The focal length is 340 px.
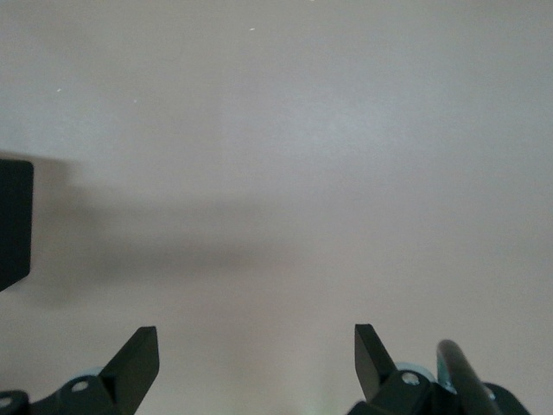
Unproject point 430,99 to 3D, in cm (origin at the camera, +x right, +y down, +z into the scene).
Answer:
(26.7, -19.2, 58.5)

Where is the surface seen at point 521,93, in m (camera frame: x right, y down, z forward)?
(0.426, -0.202, 0.581)

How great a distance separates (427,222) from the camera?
0.616 metres

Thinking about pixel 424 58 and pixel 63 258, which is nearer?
pixel 424 58

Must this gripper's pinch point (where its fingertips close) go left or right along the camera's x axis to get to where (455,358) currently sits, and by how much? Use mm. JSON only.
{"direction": "right", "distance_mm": 72}

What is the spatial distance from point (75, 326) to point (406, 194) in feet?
2.251

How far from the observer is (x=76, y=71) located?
58.3cm

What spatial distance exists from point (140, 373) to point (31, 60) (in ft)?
2.206

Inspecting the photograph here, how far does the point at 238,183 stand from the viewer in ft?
1.999

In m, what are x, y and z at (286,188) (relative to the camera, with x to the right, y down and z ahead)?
(0.014, -0.038, 0.610)

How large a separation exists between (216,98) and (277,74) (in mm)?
115

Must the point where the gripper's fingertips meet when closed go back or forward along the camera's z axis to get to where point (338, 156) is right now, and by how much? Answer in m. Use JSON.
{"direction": "forward", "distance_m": 0.437}

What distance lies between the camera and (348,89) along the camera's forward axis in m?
0.584

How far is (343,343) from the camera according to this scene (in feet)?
2.141

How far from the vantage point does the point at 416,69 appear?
57.7cm

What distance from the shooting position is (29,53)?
1.901ft

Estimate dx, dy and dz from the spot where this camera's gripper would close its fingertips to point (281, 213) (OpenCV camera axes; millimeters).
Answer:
(15, -52, 453)

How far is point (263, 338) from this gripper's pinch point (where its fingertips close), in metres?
0.526

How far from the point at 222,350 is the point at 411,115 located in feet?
1.863

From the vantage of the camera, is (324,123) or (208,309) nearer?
(324,123)

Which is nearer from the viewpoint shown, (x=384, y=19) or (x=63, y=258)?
(x=384, y=19)

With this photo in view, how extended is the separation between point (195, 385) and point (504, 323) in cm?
62.0

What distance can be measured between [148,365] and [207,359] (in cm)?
57.8

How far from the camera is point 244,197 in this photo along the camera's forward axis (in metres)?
0.613

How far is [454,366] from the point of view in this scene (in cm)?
11.0
